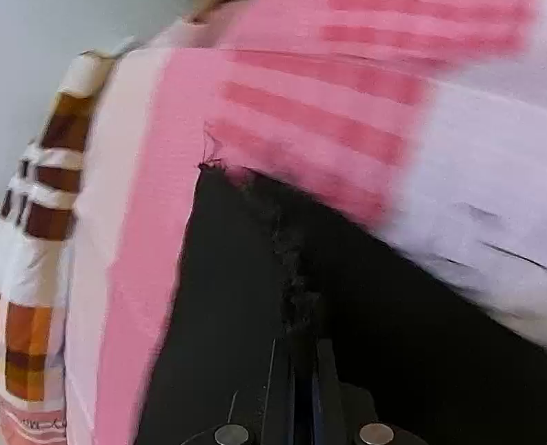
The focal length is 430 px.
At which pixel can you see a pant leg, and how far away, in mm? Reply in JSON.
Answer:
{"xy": [235, 256], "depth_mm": 223}

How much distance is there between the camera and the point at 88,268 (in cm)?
50.9

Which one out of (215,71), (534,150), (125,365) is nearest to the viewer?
(534,150)

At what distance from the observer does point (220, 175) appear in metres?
0.26

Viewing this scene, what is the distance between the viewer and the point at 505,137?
0.433ft

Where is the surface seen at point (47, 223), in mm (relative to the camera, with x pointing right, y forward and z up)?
(-326, 551, 1)

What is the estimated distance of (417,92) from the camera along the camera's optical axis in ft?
0.53

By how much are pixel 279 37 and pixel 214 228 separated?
0.18 m

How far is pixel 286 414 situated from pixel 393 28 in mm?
251

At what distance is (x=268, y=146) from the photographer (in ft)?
0.77

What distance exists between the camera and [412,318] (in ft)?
0.48

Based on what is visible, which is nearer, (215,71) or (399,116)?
(399,116)

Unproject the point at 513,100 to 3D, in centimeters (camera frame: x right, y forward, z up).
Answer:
(8.5, 13.0, 4.4)

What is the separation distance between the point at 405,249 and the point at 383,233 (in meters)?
0.01

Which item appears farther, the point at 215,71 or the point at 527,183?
the point at 215,71

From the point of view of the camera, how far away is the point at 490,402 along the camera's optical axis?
0.397ft

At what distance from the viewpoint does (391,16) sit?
0.25 m

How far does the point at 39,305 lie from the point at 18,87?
0.34 meters
